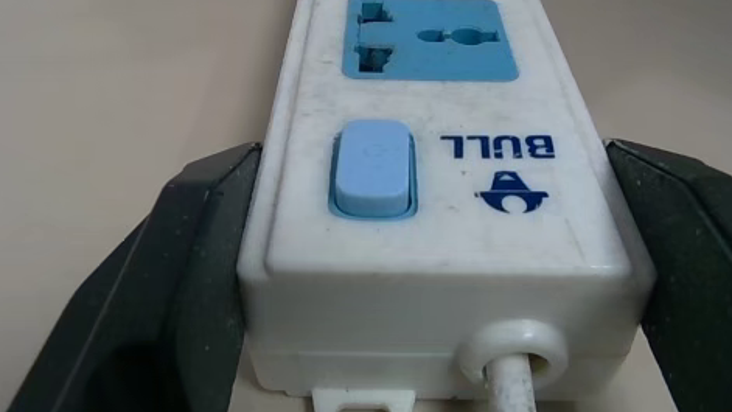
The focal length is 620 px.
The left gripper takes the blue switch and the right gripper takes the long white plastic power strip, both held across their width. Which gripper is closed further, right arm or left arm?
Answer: left arm
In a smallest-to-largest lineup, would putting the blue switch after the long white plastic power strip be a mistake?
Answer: yes
